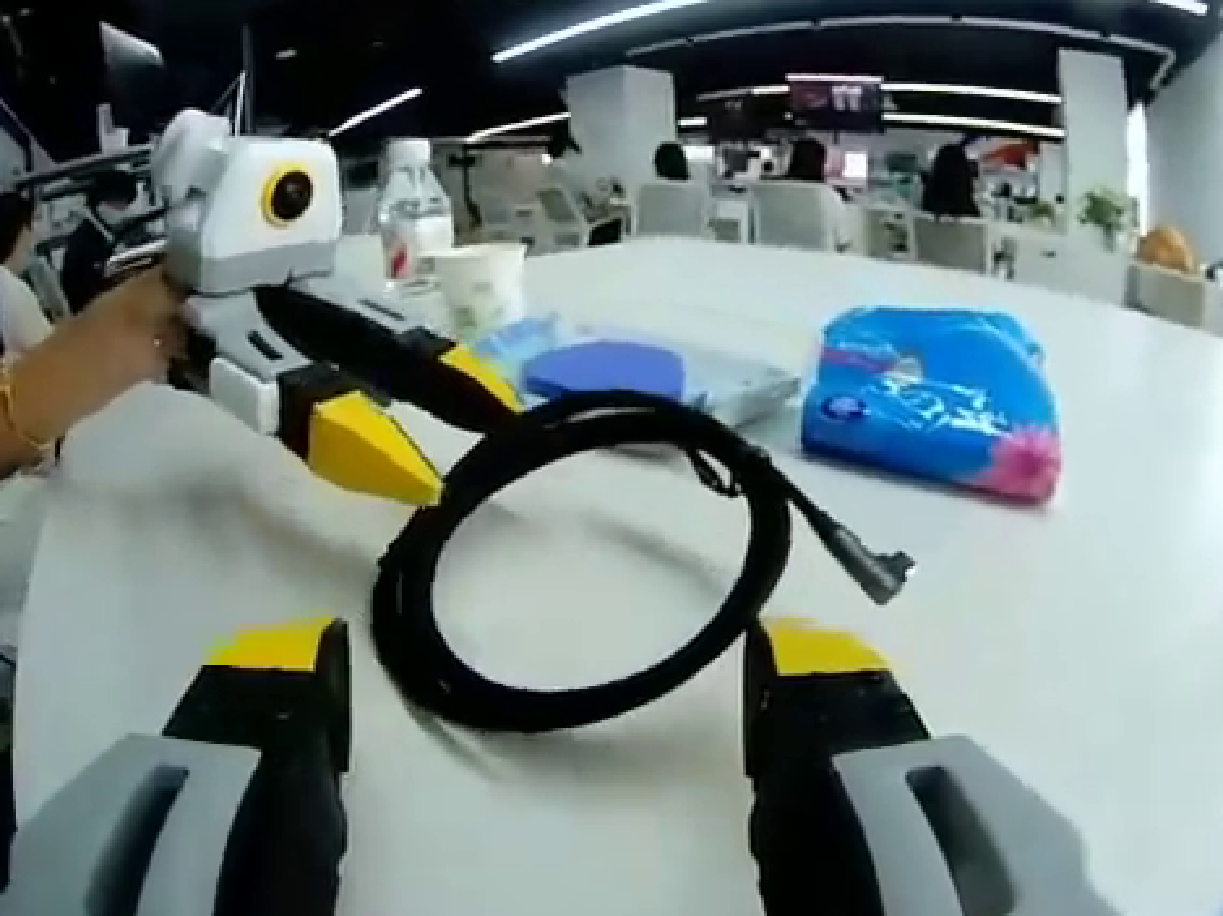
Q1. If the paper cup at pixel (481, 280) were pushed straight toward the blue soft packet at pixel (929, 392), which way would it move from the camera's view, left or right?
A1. right

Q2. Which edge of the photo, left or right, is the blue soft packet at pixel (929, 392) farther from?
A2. left

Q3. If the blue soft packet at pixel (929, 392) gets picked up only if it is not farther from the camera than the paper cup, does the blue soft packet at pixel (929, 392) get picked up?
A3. yes

